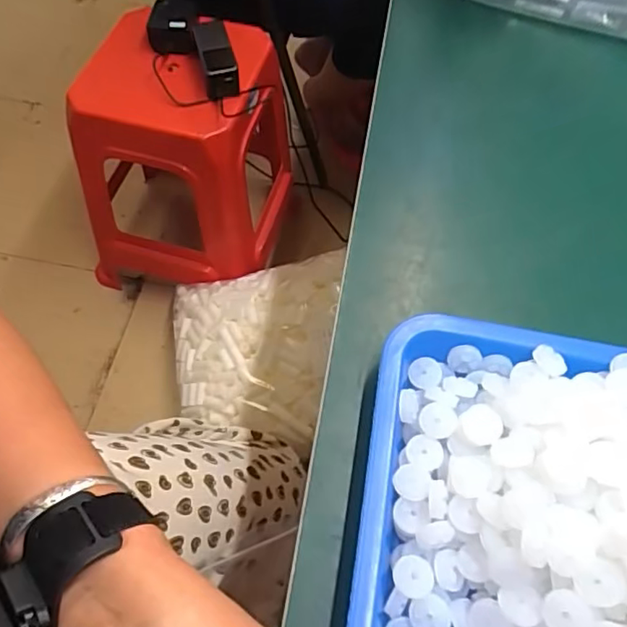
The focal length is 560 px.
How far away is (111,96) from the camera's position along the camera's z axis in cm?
91.9

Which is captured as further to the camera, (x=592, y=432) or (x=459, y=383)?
(x=459, y=383)

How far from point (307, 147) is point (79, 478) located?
1275mm

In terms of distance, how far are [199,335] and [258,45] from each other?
56.2 centimetres

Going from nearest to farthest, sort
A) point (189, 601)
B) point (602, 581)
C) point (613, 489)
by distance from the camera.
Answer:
point (189, 601)
point (602, 581)
point (613, 489)

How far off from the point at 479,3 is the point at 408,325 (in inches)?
17.12

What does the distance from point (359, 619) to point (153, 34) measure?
0.998 m

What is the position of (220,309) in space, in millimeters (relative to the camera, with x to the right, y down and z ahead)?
(-178, -7, 1037)

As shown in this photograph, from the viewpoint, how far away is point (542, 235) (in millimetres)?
480

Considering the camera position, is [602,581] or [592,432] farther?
[592,432]

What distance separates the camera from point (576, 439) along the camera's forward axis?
0.324 m

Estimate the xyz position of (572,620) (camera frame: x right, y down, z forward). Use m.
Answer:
(0.120, 0.145, 0.278)

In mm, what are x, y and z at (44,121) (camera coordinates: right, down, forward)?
(-822, -585, 1624)

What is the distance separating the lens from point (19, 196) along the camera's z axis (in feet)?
5.889

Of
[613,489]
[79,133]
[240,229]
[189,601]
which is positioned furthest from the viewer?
[240,229]

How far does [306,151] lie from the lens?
143.5cm

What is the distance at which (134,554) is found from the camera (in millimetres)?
234

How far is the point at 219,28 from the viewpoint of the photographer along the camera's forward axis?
37.63 inches

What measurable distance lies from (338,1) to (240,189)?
1.846 feet

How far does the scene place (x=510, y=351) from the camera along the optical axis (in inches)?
14.88

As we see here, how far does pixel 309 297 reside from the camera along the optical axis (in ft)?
3.259

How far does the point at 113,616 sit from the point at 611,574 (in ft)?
0.747

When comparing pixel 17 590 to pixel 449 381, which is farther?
pixel 449 381
